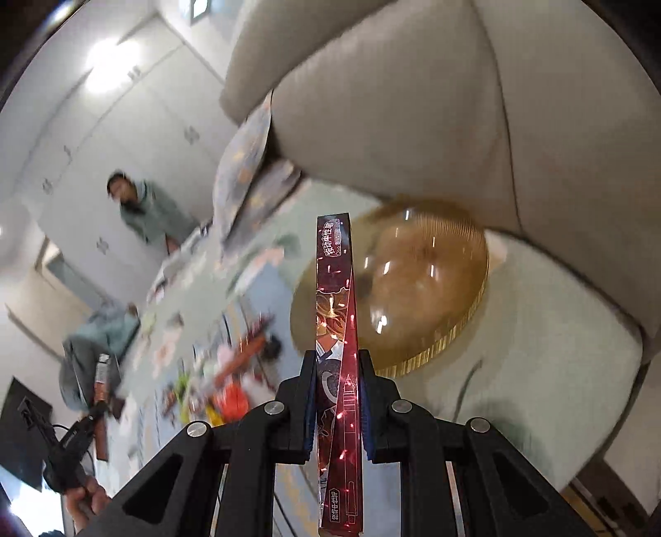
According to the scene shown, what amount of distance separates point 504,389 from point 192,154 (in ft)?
7.447

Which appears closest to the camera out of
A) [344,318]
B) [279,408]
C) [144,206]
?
[279,408]

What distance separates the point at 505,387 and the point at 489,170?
0.766 ft

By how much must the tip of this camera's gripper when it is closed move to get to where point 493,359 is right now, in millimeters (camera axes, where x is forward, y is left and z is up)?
(95, -169, -36)

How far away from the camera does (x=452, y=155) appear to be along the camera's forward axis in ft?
0.829

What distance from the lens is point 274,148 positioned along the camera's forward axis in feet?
2.521

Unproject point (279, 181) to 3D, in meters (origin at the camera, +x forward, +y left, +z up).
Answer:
(0.757, 0.173, 0.353)

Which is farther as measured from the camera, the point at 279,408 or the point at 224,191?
the point at 224,191

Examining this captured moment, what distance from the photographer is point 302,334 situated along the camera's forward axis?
280 millimetres

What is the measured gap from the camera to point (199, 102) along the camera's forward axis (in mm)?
1408

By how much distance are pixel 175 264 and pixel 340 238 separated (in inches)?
50.63

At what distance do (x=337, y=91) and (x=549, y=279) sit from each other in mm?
426

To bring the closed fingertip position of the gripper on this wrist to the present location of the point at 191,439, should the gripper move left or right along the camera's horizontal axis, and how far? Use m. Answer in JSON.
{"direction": "left", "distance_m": 0.043}

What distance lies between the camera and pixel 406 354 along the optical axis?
209mm

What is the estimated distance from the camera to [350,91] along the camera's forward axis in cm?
31.2

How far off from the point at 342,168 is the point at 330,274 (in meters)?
0.477

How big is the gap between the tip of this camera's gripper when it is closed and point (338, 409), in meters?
0.036

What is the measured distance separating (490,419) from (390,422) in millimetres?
201

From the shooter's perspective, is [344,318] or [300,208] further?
[300,208]

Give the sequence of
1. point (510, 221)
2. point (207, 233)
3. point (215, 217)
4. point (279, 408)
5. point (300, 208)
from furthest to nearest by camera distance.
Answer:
1. point (207, 233)
2. point (215, 217)
3. point (300, 208)
4. point (510, 221)
5. point (279, 408)

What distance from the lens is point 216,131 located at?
1.611 meters

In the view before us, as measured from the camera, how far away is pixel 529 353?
0.661ft

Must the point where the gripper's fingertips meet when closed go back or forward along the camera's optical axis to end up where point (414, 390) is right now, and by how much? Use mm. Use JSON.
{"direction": "forward", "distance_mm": 129}

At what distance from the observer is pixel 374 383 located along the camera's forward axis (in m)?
0.091

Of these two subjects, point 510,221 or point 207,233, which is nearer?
point 510,221

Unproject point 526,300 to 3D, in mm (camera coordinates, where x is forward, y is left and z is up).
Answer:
(230, -221, -11)

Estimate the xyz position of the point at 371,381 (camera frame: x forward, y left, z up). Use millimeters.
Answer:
(92, -14, -34)
